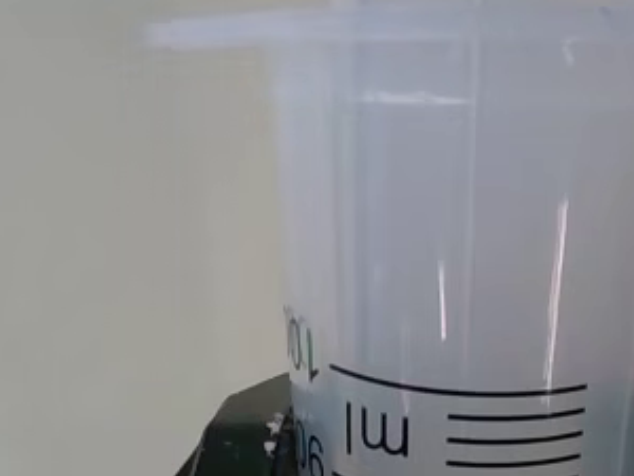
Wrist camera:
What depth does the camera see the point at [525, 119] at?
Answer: 67 millimetres
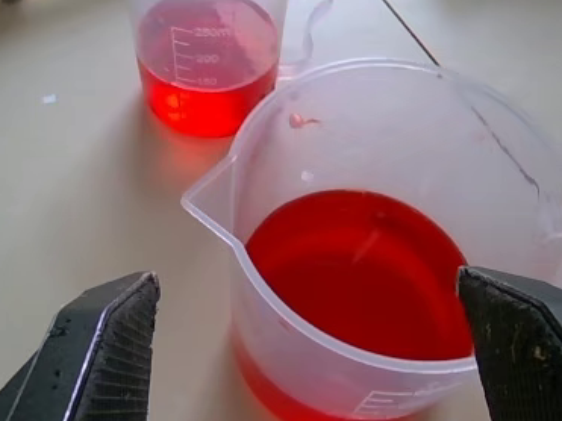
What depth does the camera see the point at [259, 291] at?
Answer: 134 millimetres
